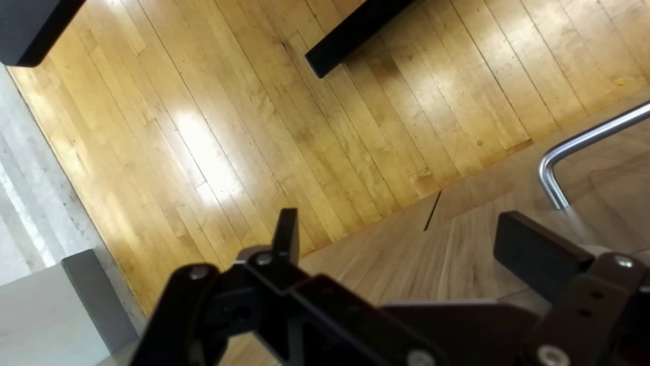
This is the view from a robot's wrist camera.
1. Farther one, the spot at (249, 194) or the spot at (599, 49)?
the spot at (249, 194)
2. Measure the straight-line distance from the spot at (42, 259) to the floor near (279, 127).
143 centimeters
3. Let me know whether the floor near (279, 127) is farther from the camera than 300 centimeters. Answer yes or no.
no
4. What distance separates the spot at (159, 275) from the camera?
152 centimeters
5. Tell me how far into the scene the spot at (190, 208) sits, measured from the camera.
140 centimeters
